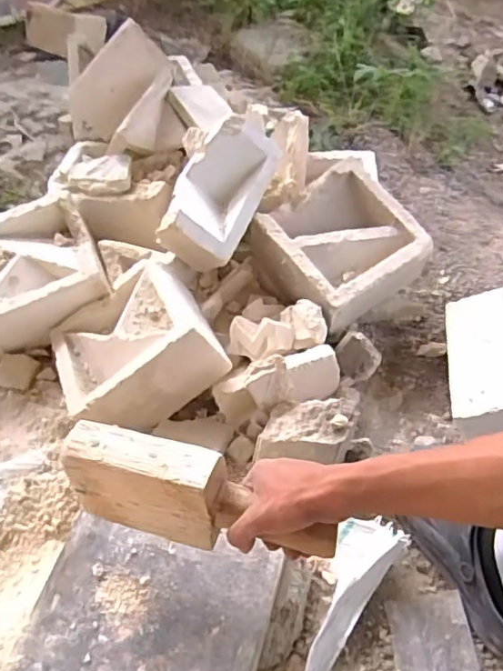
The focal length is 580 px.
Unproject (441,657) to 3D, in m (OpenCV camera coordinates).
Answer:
(0.207, 0.353, 0.580)

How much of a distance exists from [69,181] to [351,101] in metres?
0.686

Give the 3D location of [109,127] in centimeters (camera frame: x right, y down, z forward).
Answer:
(-25.2, -36.4, 113.7)

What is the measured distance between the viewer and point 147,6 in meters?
1.739

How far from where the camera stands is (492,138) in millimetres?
1708

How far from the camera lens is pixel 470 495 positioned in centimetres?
40.3

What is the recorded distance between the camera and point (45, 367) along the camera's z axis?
0.878 m

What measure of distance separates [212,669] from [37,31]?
5.013 feet

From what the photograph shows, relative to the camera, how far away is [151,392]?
76.1cm

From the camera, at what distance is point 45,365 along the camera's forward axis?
881mm

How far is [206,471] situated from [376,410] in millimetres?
407

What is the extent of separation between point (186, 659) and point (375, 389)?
1.548 ft

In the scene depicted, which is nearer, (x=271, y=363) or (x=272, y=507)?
(x=272, y=507)

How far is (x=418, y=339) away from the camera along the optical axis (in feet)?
3.014

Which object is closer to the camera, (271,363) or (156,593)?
(156,593)

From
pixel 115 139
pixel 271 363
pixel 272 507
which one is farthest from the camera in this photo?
pixel 115 139

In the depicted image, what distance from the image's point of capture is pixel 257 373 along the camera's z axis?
0.739 meters

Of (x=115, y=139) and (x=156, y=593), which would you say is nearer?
(x=156, y=593)

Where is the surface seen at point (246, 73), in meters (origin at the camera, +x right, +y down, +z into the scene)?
(-0.004, -0.577, 1.409)

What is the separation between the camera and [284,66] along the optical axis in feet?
4.628

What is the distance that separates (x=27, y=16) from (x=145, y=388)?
1.213 metres

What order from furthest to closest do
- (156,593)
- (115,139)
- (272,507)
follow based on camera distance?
1. (115,139)
2. (156,593)
3. (272,507)

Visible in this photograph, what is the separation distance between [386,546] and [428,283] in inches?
20.17
